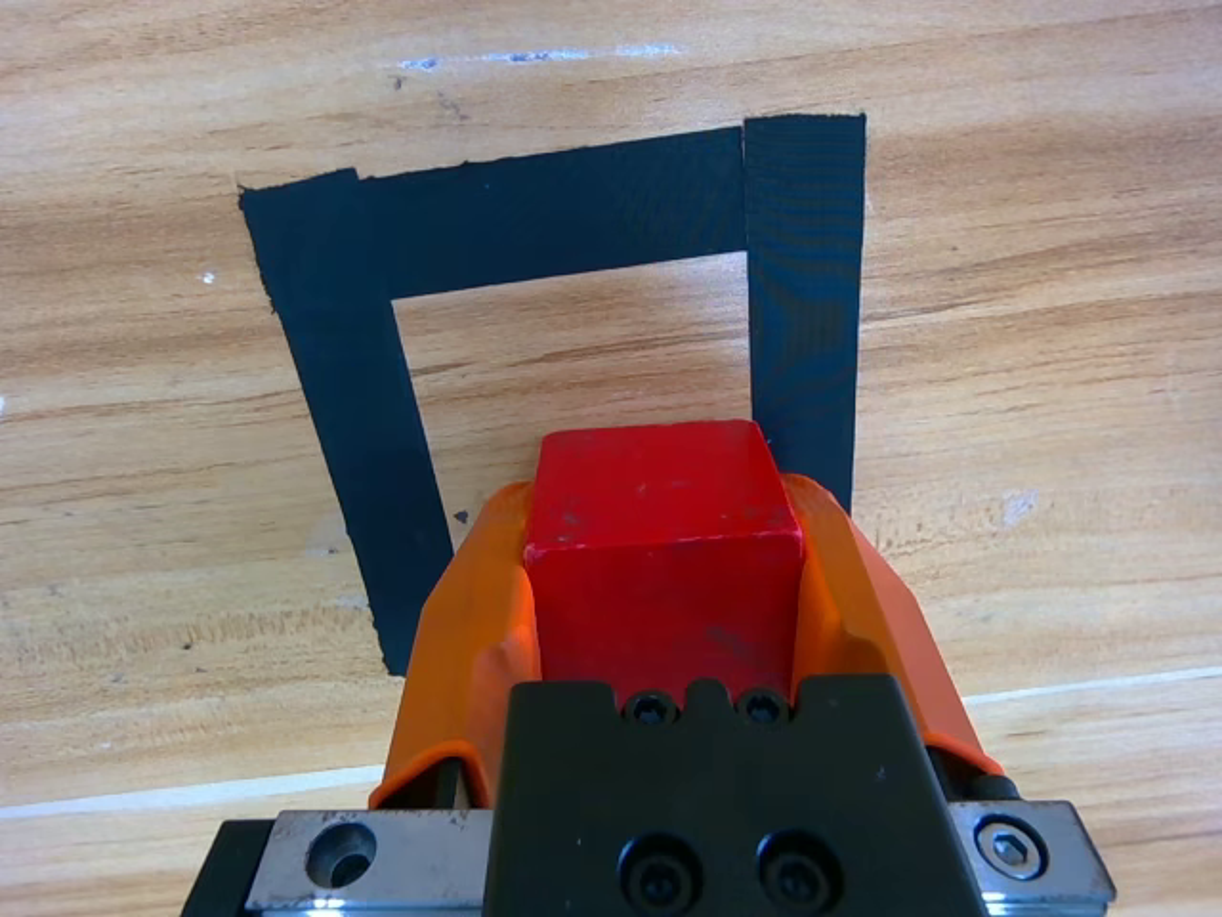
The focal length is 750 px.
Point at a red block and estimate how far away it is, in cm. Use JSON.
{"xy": [663, 535], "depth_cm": 11.0}
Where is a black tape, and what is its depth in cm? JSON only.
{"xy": [346, 247], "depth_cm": 12.6}
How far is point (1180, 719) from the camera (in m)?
0.184
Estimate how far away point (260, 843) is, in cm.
7.5
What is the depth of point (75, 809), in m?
0.181
